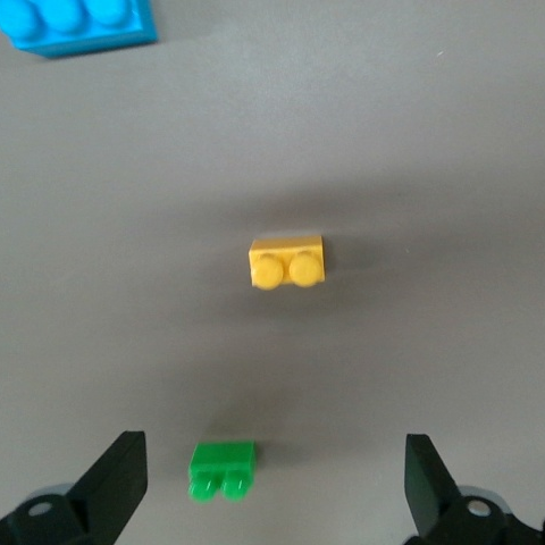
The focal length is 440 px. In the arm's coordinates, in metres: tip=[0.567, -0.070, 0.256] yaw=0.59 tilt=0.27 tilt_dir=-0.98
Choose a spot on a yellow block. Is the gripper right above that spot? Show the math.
Yellow block: pixel (277, 260)
Going straight down, the gripper lands at: (292, 264)
Offset right in the picture ≈ -0.011 m
Offset up in the picture ≈ 0.003 m
Picture right, in the arm's axes = (cos(yaw), sin(yaw)) = (cos(0.59), sin(0.59)) = (0.831, 0.556)
Picture up, in the arm's axes = (-sin(yaw), cos(yaw)) = (-0.556, 0.831)
Move = offset right × picture right + offset up × picture up = -0.011 × (0.831, 0.556) + 0.003 × (-0.556, 0.831) = (-0.011, -0.004) m
New position = tip + move = (0.567, -0.070) + (-0.011, -0.004) = (0.556, -0.074) m
Distance to move = √((-0.011)² + (-0.004)²) = 0.012 m
Lined up (within 0.02 m)? 0.012 < 0.02, so yes
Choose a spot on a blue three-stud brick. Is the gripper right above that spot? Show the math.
Blue three-stud brick: pixel (43, 27)
Going straight down, the gripper lands at: (292, 264)
Offset right in the picture ≈ -0.170 m
Offset up in the picture ≈ 0.177 m
Picture right, in the arm's axes = (cos(yaw), sin(yaw)) = (cos(0.59), sin(0.59)) = (0.831, 0.556)
Picture up, in the arm's axes = (-sin(yaw), cos(yaw)) = (-0.556, 0.831)
Move = offset right × picture right + offset up × picture up = -0.170 × (0.831, 0.556) + 0.177 × (-0.556, 0.831) = (-0.240, 0.053) m
New position = tip + move = (0.567, -0.070) + (-0.240, 0.053) = (0.327, -0.017) m
Distance to move = √((-0.240)² + 0.053²) = 0.246 m
Lined up (within 0.02 m)? 0.246 ≥ 0.02, so no
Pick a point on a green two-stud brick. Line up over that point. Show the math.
Green two-stud brick: pixel (223, 466)
Going straight down, the gripper lands at: (292, 264)
Offset right in the picture ≈ -0.076 m
Offset up in the picture ≈ -0.220 m
Picture right, in the arm's axes = (cos(yaw), sin(yaw)) = (cos(0.59), sin(0.59)) = (0.831, 0.556)
Picture up, in the arm's axes = (-sin(yaw), cos(yaw)) = (-0.556, 0.831)
Move = offset right × picture right + offset up × picture up = -0.076 × (0.831, 0.556) + (-0.220) × (-0.556, 0.831) = (0.059, -0.225) m
New position = tip + move = (0.567, -0.070) + (0.059, -0.225) = (0.626, -0.295) m
Distance to move = √(0.059² + (-0.225)²) = 0.233 m
Lined up to begin with (within 0.02 m)? 0.233 ≥ 0.02, so no
